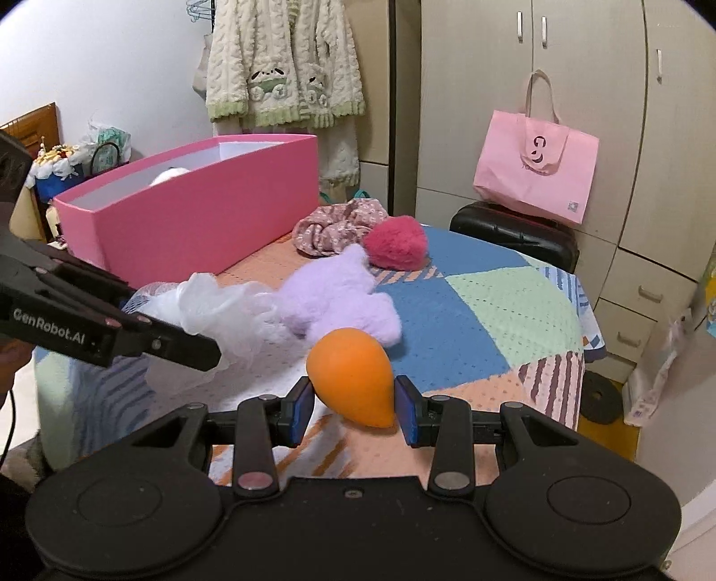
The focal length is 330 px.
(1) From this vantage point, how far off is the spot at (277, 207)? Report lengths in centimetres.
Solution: approx. 35.4 centimetres
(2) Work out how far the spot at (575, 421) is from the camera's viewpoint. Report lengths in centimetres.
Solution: approx. 17.3 centimetres
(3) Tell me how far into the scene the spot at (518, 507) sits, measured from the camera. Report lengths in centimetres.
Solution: approx. 4.5 centimetres
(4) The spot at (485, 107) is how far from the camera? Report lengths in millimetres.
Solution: approx. 782 millimetres
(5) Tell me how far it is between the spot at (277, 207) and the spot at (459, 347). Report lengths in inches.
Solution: approx. 9.8 inches
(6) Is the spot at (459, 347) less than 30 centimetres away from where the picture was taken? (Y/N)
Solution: Y
